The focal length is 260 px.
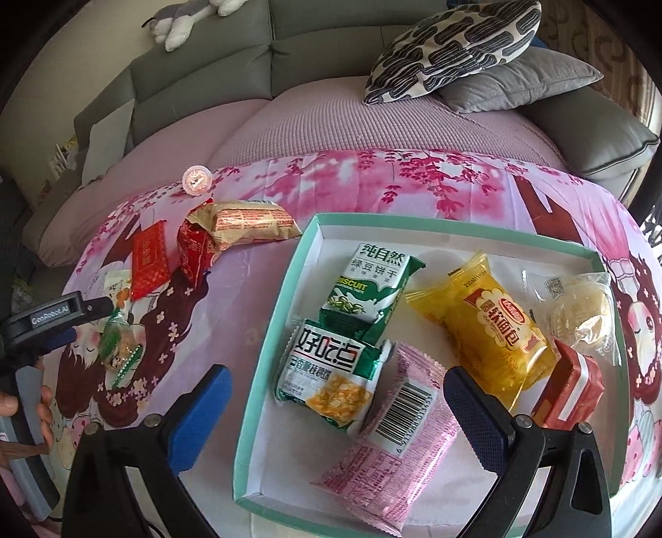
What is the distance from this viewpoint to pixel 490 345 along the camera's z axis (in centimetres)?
12.2

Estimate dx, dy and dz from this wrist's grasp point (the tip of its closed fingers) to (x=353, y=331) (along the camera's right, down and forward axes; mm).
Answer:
(10, -11, 37)

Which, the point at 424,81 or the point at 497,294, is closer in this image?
the point at 497,294

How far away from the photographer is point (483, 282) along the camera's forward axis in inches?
5.44

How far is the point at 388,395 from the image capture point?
128 mm

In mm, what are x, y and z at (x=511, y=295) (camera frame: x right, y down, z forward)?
(145, 2, 174)

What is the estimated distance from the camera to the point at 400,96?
35.4cm

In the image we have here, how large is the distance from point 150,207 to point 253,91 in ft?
2.203

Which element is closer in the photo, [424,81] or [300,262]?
[300,262]

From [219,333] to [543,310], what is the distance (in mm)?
263

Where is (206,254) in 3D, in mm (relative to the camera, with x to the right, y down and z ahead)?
(-114, -33, 202)

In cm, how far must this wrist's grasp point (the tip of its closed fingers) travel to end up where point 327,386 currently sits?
2.2

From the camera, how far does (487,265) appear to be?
0.530ft

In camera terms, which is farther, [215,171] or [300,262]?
[215,171]

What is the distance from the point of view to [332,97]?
43.3 centimetres

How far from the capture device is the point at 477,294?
0.134 metres

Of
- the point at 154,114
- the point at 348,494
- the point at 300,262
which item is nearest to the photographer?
the point at 348,494

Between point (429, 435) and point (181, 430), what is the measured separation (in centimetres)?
11.1

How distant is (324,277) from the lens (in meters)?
0.211

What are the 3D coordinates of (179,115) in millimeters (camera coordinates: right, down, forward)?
(-629, -712, 690)

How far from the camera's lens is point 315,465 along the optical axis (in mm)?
139

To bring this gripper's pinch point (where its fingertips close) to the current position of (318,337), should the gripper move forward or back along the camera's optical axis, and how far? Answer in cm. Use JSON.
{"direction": "forward", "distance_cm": 2.7}

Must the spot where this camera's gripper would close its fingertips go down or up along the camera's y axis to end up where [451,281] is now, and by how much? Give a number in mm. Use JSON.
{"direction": "up", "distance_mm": 43}

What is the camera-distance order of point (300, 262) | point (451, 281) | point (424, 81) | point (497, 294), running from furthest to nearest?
point (424, 81), point (300, 262), point (451, 281), point (497, 294)

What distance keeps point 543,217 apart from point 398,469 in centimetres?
29.3

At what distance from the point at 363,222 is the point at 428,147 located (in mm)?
217

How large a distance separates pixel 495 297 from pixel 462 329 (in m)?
0.028
